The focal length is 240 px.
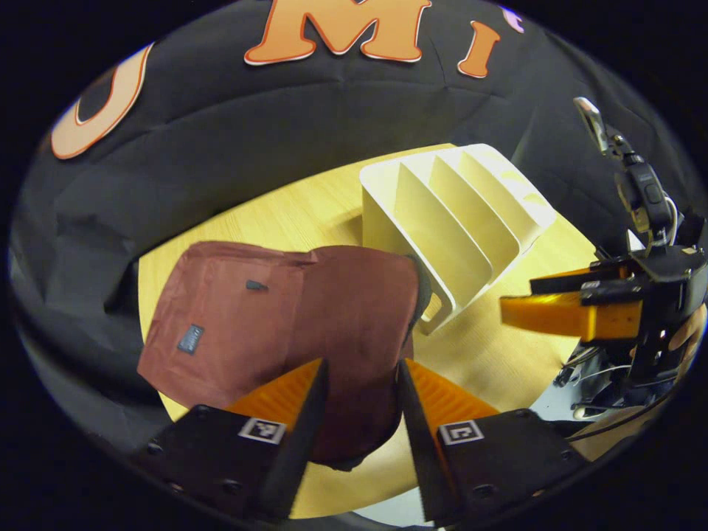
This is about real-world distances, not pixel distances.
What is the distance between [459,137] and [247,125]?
0.758 m

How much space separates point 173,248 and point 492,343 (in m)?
0.700

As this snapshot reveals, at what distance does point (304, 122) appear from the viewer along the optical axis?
38.8 cm

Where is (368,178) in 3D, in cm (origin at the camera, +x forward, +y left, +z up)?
(31.7, -2.0, 14.3)

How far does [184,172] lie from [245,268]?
0.266 meters

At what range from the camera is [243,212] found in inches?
19.69

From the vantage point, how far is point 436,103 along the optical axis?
487mm

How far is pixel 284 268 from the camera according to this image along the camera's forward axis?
0.307 metres

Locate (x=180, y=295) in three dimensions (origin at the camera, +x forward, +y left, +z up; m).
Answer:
(0.272, 0.252, -0.047)

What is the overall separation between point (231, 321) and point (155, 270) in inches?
13.37

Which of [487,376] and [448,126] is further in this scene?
[448,126]

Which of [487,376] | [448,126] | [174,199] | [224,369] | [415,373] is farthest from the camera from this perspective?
[448,126]

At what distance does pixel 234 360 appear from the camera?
0.805 ft

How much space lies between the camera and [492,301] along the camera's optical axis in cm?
37.1

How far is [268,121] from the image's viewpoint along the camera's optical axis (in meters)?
0.342

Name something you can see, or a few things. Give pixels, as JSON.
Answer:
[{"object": "empty shelf", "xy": [457, 214]}]

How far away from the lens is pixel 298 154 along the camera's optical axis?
18.39 inches

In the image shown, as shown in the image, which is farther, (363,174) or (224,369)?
(363,174)
